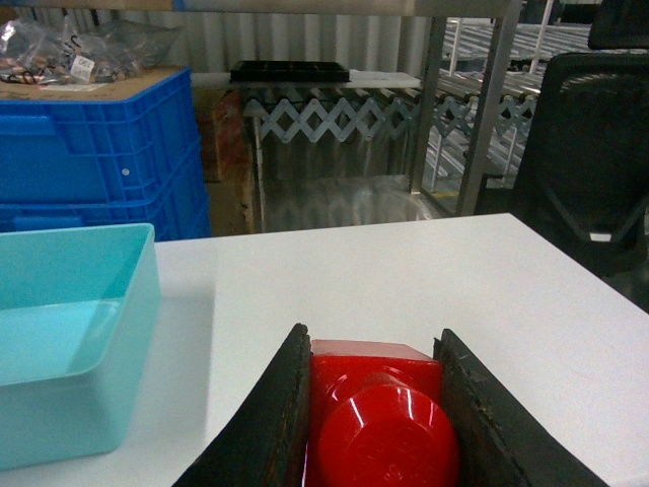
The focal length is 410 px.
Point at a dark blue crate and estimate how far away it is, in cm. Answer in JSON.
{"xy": [73, 152], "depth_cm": 61.4}
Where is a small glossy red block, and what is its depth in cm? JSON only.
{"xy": [381, 431], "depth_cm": 7.1}
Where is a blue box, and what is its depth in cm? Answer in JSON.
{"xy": [64, 330], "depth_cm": 47.1}
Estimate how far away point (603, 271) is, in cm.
120.4
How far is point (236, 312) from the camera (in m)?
0.513
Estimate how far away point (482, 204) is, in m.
1.222
